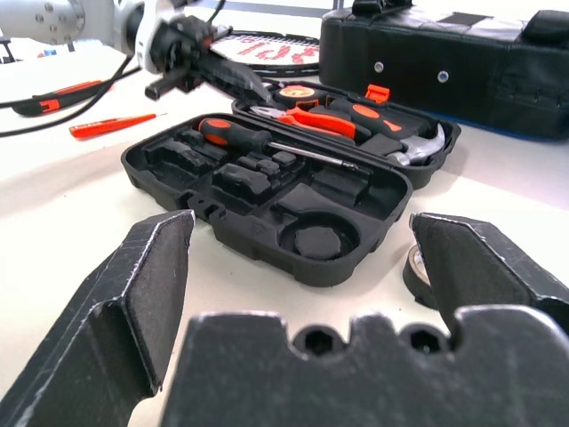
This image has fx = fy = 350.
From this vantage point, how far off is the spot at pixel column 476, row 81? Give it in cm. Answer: 42.9 cm
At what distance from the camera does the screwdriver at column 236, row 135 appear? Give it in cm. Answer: 36.1 cm
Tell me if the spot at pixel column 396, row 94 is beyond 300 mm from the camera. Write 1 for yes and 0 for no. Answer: 1
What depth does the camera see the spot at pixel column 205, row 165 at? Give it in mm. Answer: 337 mm
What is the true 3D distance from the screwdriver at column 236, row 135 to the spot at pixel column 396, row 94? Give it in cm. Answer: 26.4 cm
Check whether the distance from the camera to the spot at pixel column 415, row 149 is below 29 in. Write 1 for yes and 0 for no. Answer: 1
